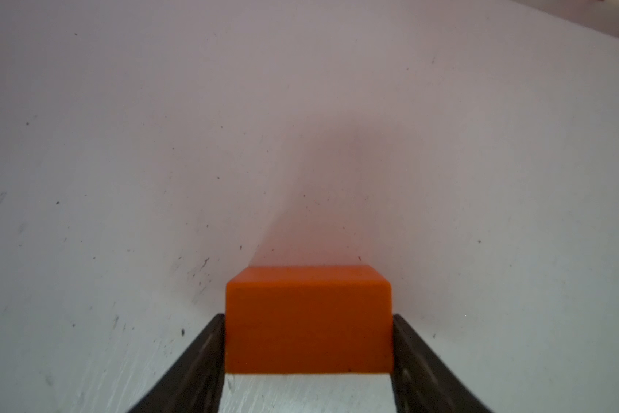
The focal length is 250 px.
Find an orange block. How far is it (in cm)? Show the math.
Position in the image: (307, 317)
Edges: (225, 320), (392, 319)
Span in the image = sqrt((392 - 225)^2 + (320 - 319)^2) = 167 px
True span: about 5.8 cm
Depth = focal length * true span / span in the image = 250 * 5.8 / 167 = 8.7 cm
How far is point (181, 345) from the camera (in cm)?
11.5
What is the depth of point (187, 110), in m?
0.125
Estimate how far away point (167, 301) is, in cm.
11.7
